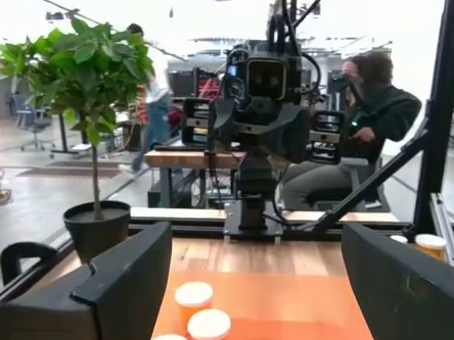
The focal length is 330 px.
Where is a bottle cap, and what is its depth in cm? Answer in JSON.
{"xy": [209, 323], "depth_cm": 36.3}
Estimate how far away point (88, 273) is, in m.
0.07
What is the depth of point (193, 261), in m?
0.65
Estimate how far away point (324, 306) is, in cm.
47.4
